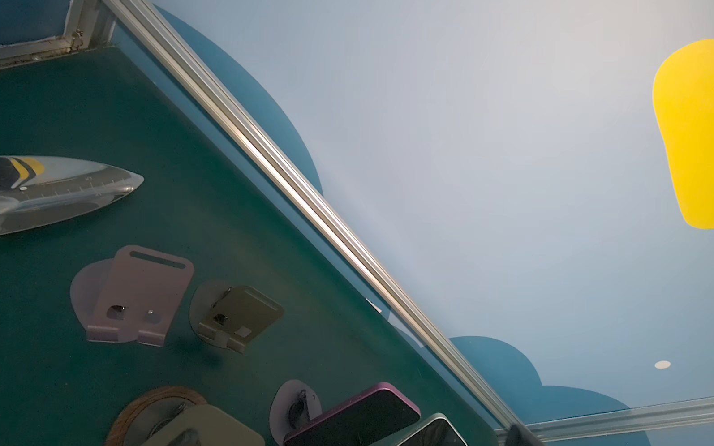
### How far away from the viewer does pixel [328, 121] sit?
17.7 in

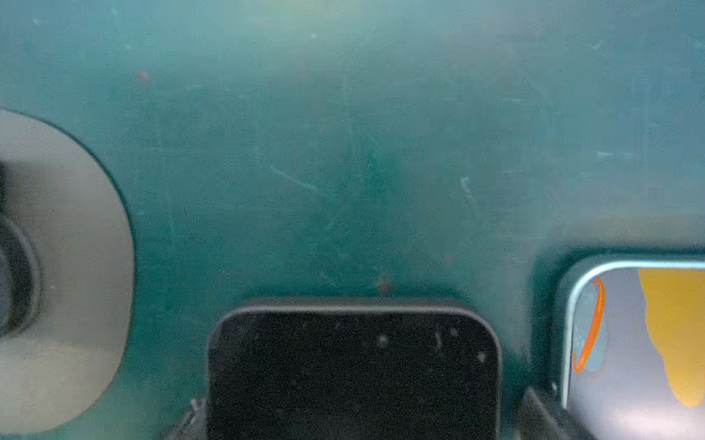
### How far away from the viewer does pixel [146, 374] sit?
3.9 in

